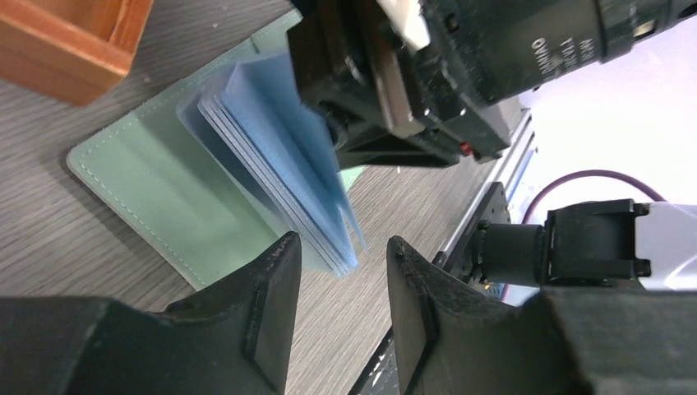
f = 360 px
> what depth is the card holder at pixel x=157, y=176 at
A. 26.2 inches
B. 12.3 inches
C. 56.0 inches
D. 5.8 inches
D
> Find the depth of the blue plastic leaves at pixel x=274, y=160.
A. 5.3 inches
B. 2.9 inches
A
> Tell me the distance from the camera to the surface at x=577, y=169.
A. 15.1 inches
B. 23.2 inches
B
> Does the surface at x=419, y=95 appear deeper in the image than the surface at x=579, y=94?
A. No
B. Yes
A
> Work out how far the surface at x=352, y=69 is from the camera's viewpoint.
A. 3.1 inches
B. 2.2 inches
A
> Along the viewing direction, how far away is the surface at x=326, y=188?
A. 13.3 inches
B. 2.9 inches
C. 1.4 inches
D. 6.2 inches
D
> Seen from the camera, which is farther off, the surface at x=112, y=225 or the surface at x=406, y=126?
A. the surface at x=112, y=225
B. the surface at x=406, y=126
A
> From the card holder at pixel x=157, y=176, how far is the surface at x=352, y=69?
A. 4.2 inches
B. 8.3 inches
A
